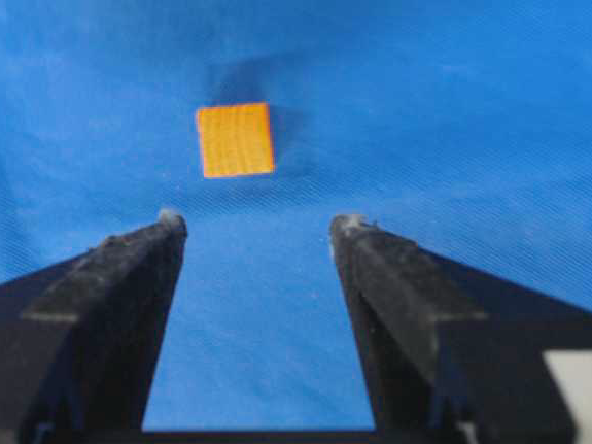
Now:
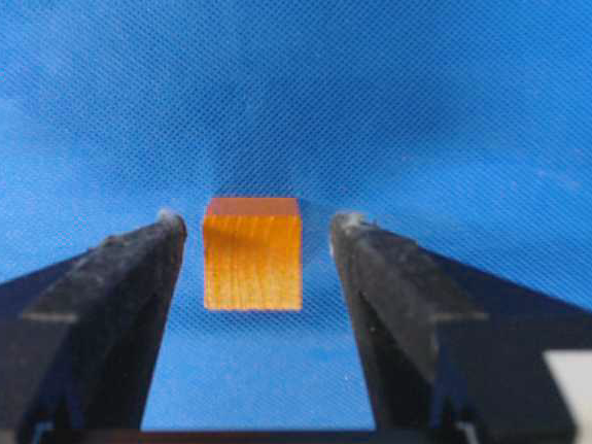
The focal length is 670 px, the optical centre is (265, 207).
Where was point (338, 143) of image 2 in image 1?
[292, 59]
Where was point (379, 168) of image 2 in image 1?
[324, 74]
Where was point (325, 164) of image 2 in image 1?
[285, 75]
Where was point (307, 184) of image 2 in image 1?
[273, 92]
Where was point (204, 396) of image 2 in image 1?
[213, 262]
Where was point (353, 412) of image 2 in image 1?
[327, 266]
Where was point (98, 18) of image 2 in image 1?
out of view
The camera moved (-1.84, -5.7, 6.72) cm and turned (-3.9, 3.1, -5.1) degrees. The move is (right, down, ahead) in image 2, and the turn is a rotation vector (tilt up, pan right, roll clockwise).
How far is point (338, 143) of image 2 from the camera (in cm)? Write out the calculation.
Same point in image 1: (292, 59)
Lens distortion: small
With the camera's turn undone = (292, 59) rotated by (3.9, -3.1, 5.1) degrees = (271, 12)
Parallax in y = 12 - 143 = -131 px
Pixels from centre = 12 - 207 = -195 px
Depth = (focal length * move down - pixels from centre * move ahead) / parallax = (670 * (-5.7) - (-195) * 6.72) / (-131) = (-3819 - (-1310.4)) / (-131) = -2508.6 / (-131) = 19.1 cm
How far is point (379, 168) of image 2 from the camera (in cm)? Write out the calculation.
Same point in image 1: (324, 74)
Lens distortion: small
With the camera's turn undone = (324, 74) rotated by (3.9, -3.1, 5.1) degrees = (302, 31)
Parallax in y = 31 - 168 = -137 px
Pixels from centre = 31 - 207 = -176 px
Depth = (focal length * move down - pixels from centre * move ahead) / parallax = (670 * (-5.7) - (-176) * 6.72) / (-137) = (-3819 - (-1182.72)) / (-137) = -2636.28 / (-137) = 19.2 cm
